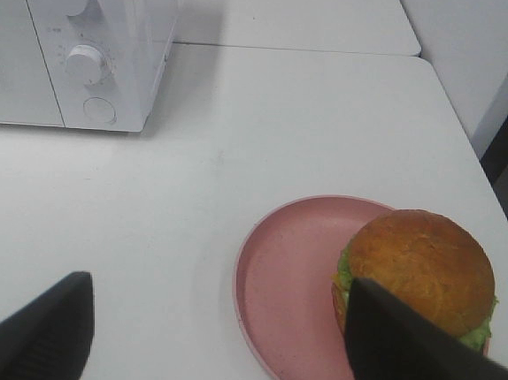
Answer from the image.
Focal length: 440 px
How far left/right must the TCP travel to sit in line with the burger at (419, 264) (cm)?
13.8 cm right to line up with the burger at (419, 264).

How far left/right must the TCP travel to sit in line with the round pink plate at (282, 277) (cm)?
5.7 cm right to line up with the round pink plate at (282, 277).

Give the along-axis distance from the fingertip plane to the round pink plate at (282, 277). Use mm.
Approx. 249 mm.

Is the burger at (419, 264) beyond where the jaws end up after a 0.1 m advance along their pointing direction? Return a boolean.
True

